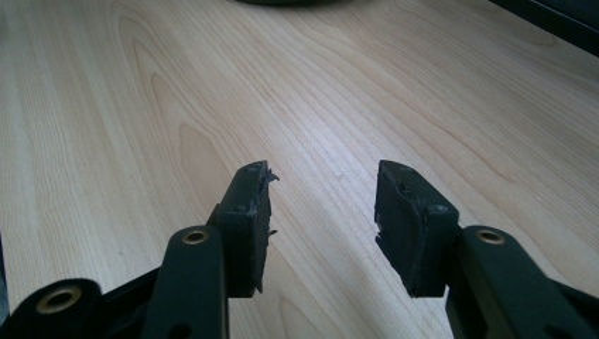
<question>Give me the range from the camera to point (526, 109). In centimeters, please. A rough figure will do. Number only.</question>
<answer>17</answer>
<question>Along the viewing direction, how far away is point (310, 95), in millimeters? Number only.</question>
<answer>200</answer>
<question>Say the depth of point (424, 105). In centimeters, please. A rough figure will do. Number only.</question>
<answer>18</answer>
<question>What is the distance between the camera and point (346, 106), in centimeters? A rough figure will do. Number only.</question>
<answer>19</answer>
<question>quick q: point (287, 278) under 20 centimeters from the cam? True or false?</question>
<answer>true</answer>
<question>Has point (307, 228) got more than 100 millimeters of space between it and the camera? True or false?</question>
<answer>true</answer>
